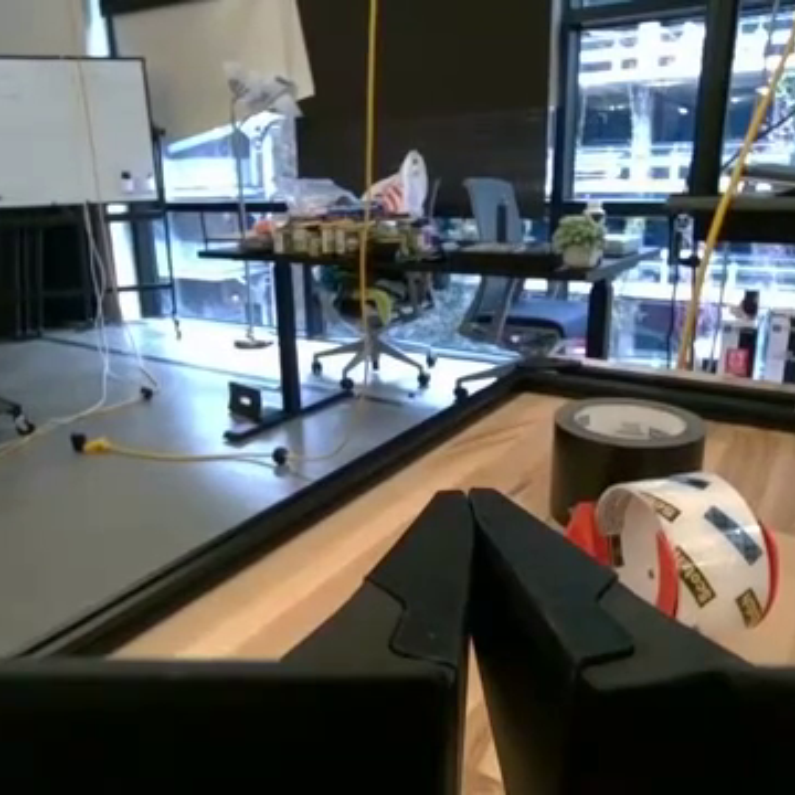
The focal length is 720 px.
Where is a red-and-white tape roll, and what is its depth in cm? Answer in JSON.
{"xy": [668, 528], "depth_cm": 35.0}
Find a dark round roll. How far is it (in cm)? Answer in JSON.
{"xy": [623, 440], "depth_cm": 48.3}
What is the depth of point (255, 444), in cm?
321.4
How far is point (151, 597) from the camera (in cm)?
41.5
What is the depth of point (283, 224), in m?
2.745
